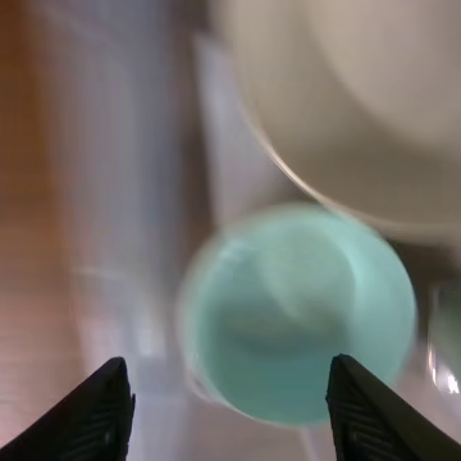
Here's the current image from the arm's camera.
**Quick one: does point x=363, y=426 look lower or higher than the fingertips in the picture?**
lower

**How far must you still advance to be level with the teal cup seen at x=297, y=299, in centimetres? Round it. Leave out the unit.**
17

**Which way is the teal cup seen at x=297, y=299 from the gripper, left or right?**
right

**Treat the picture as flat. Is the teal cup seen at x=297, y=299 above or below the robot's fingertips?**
above

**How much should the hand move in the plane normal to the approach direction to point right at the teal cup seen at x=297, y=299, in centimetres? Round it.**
5 to the right and 10 down

